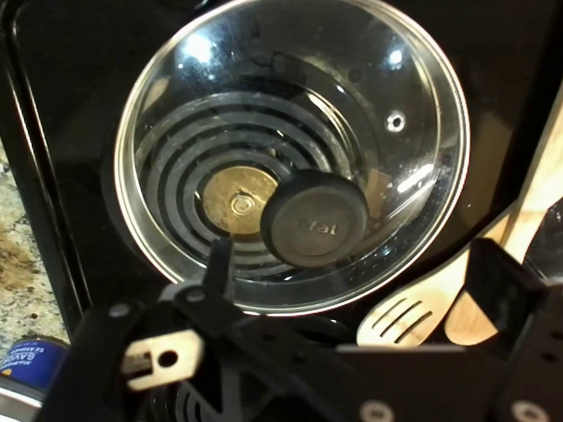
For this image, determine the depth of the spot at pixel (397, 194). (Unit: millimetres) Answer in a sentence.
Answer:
The depth of the spot at pixel (397, 194) is 297 millimeters.
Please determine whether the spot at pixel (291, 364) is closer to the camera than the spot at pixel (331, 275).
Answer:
Yes
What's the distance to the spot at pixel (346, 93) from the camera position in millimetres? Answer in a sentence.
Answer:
The camera's distance to the spot at pixel (346, 93) comes out to 257 millimeters.
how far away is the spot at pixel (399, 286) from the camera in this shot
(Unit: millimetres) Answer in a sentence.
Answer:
The distance between the lens and the spot at pixel (399, 286) is 352 millimeters.
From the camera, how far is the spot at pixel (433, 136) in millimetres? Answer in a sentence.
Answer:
The z-distance from the camera to the spot at pixel (433, 136) is 272 millimeters.
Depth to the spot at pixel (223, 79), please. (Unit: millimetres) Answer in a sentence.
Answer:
The spot at pixel (223, 79) is at a depth of 242 millimeters.
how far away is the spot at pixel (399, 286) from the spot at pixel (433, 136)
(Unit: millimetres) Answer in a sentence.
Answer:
The spot at pixel (399, 286) lies at a distance from the spot at pixel (433, 136) of about 134 millimeters.
